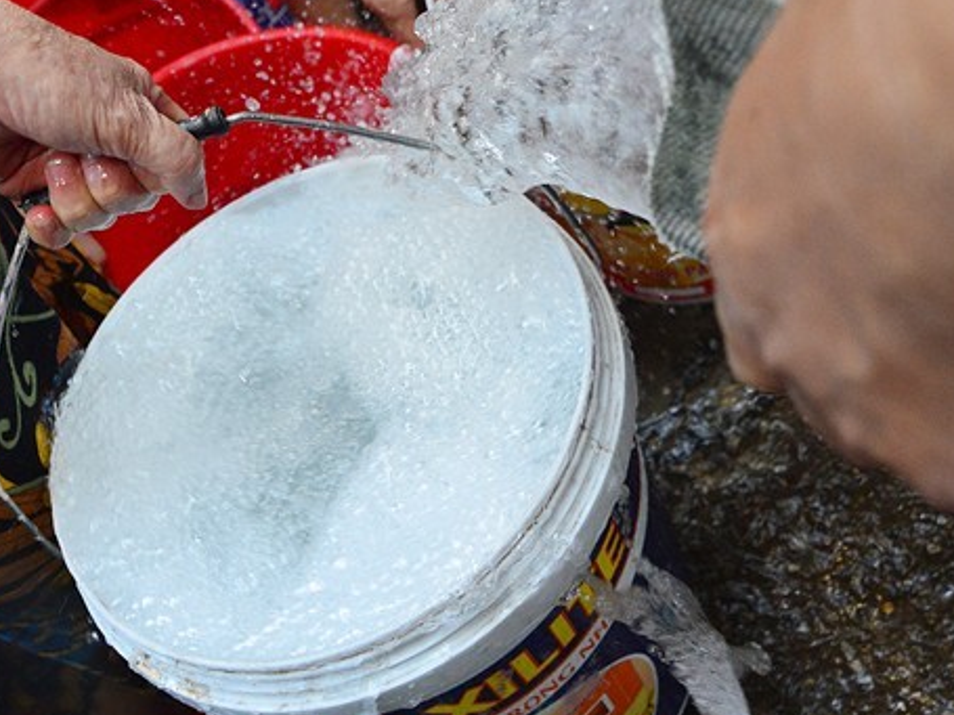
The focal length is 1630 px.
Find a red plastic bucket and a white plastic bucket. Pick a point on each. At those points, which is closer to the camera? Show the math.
Red plastic bucket: at (252, 149), depth ~ 114.3 cm
White plastic bucket: at (380, 491), depth ~ 78.7 cm
Depths: 78.7 < 114.3
Closer: white plastic bucket
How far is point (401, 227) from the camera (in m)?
0.88
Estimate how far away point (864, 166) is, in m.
0.45
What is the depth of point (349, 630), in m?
0.74
